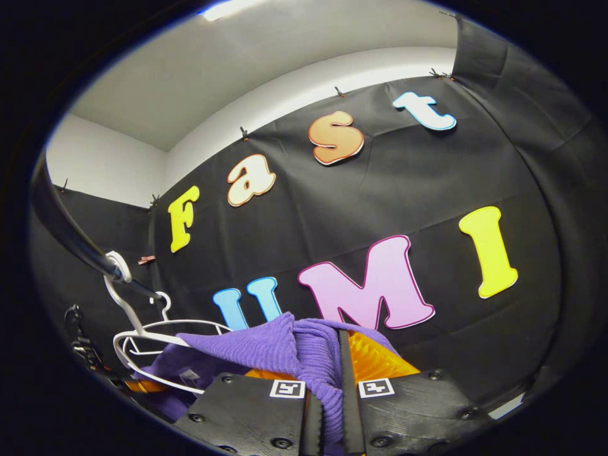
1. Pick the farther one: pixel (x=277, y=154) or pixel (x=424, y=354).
pixel (x=277, y=154)
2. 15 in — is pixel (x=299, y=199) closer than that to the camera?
No
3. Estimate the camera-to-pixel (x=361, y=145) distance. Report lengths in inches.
25.0
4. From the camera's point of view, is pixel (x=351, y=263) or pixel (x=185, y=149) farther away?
pixel (x=185, y=149)
